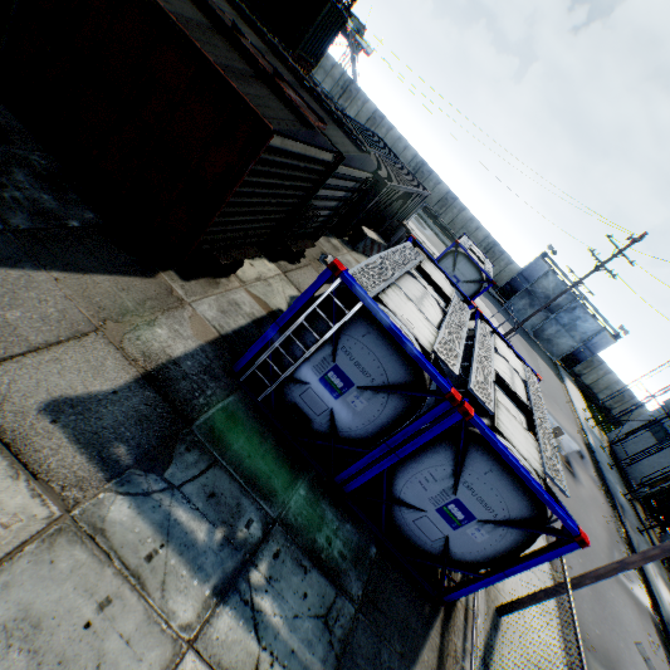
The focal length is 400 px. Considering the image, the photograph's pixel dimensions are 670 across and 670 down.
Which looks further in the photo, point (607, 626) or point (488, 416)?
point (607, 626)

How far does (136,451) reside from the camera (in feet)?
18.0

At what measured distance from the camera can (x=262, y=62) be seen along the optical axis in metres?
7.82

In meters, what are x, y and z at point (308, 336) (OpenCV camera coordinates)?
(-0.44, 0.03, 6.90)

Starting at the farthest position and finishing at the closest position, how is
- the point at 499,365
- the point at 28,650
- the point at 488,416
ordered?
1. the point at 499,365
2. the point at 488,416
3. the point at 28,650

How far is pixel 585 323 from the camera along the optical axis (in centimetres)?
3974

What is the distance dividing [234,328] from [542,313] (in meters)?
40.2

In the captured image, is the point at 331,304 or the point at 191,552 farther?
the point at 331,304

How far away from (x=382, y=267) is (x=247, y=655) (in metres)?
6.46

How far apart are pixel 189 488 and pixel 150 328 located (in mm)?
2860

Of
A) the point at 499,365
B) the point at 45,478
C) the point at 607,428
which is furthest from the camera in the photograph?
the point at 607,428

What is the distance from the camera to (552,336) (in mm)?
41138

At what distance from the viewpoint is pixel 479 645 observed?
7.44 metres

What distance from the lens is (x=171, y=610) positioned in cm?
457

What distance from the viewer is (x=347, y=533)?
23.1ft

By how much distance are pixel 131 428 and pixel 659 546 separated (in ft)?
29.7

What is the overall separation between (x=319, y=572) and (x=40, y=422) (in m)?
4.37

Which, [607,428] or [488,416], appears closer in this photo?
[488,416]

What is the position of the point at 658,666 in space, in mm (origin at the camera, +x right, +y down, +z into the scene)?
(10612, 10897, 12522)

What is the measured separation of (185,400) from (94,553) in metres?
2.49

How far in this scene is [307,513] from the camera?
6.72 meters

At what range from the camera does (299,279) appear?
39.8 ft

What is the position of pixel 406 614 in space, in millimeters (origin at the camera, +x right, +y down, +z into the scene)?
(1239, 4795, 6758)
